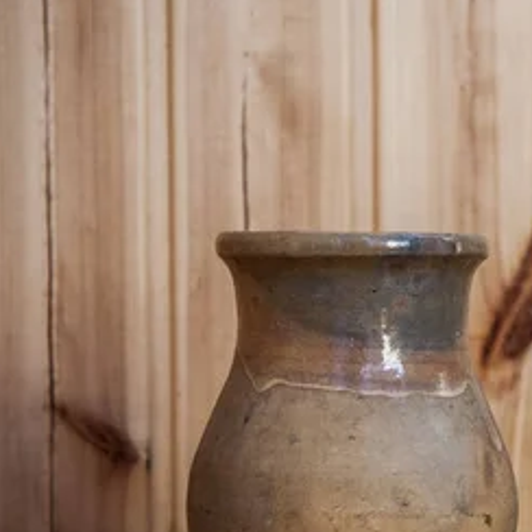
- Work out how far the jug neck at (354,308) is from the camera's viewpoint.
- roughly 137.8 centimeters
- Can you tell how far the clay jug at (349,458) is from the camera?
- roughly 136.4 centimeters
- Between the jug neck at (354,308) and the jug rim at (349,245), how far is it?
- roughly 3.5 centimeters
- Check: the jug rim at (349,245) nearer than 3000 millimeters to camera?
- yes
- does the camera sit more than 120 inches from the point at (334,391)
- no
